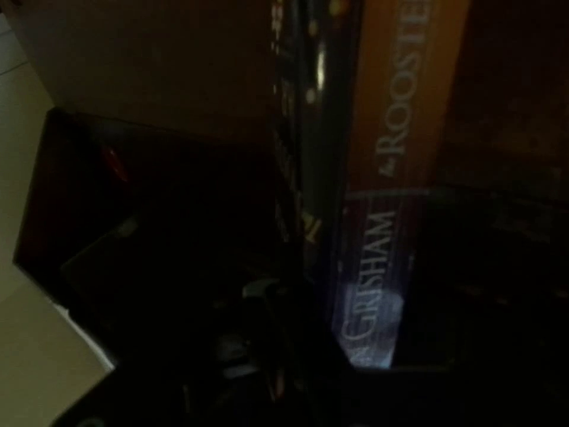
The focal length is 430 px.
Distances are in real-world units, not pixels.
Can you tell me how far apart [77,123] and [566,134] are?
817mm

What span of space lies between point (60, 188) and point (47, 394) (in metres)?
0.52

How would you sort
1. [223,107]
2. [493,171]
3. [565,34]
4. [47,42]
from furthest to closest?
[47,42]
[223,107]
[493,171]
[565,34]

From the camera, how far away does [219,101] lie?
51.1cm

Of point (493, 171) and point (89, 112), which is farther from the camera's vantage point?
point (89, 112)

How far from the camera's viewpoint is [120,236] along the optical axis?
674mm

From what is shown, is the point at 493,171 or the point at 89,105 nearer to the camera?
the point at 493,171

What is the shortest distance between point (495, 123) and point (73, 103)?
751 mm

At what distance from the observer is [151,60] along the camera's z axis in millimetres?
546

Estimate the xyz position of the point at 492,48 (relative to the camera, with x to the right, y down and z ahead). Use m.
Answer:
(0.134, -0.106, 0.291)

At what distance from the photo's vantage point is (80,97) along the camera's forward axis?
76.6cm

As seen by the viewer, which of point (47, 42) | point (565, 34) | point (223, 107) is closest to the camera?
point (565, 34)

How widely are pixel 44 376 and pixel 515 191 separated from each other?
1.11 m

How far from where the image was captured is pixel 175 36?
0.48m

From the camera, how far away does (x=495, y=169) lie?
0.35 meters

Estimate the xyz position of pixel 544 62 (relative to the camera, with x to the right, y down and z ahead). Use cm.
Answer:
(16.0, -9.3, 28.0)

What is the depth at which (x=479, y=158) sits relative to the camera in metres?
0.35

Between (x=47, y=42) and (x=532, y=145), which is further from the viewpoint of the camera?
(x=47, y=42)

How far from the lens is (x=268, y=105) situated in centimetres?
45.9

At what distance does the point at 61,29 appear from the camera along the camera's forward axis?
64.7 centimetres

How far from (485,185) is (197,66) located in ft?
1.08

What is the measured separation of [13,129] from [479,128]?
105.6 cm

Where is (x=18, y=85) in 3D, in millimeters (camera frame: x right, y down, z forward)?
(-619, -299, 979)
